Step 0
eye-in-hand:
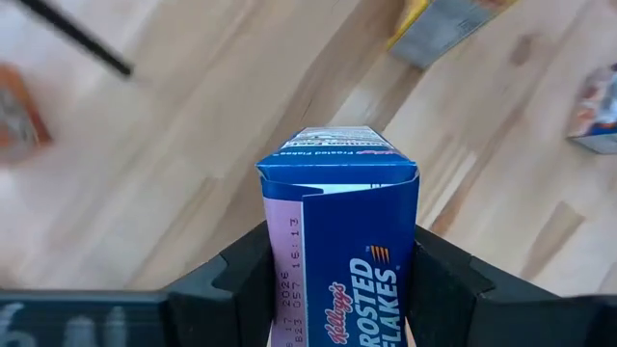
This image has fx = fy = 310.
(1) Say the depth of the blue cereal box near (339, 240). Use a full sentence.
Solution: In this image, the depth of the blue cereal box near (339, 240) is roughly 74 millimeters.
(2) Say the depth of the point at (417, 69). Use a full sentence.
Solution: In this image, the depth of the point at (417, 69) is roughly 290 millimeters.
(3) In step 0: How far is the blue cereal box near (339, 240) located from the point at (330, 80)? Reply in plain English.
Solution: Straight-line distance, the blue cereal box near (339, 240) to the point at (330, 80): 230 millimeters.
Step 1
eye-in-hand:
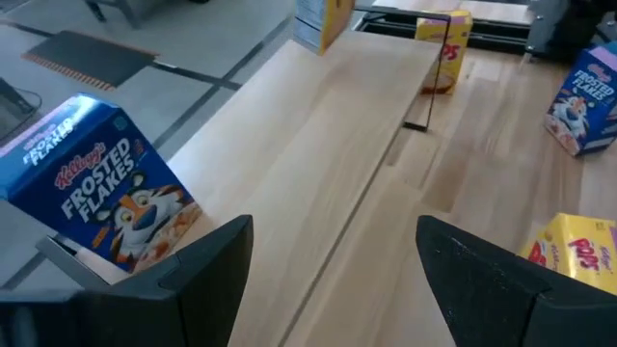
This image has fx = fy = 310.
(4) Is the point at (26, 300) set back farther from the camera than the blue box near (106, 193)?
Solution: No
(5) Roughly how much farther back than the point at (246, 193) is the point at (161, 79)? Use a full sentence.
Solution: Relative to the camera, the point at (161, 79) is deeper than the point at (246, 193) by 2022 millimeters.
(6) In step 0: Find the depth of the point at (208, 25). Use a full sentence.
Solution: The distance between the lens and the point at (208, 25) is 270 millimeters.
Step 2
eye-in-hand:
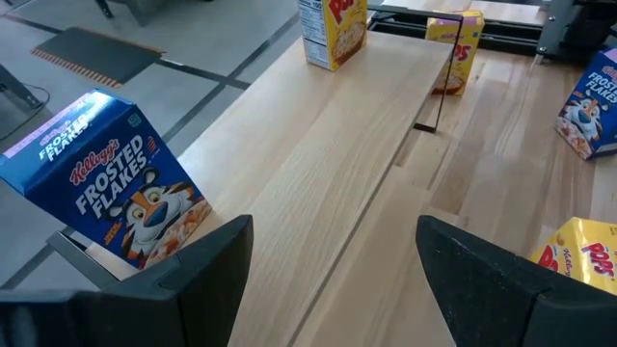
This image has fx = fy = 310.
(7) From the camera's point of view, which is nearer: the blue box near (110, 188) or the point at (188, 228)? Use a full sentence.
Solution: Comparing how far the blue box near (110, 188) and the point at (188, 228) are from the camera, the nearer is the blue box near (110, 188).
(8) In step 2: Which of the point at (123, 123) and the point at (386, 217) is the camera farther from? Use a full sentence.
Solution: Between the point at (123, 123) and the point at (386, 217), the object deeper in the scene is the point at (386, 217).
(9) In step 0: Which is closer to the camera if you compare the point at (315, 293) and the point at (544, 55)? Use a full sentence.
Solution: Measured from the camera, the closer of the point at (315, 293) and the point at (544, 55) is the point at (315, 293).
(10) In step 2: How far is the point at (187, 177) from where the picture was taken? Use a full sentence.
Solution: The camera is separated from the point at (187, 177) by 235 millimeters.
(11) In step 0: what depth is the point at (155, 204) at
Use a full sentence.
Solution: In camera coordinates, the point at (155, 204) has a depth of 264 millimeters.
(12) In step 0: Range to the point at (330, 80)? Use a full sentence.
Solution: The distance between the lens and the point at (330, 80) is 281 millimeters.
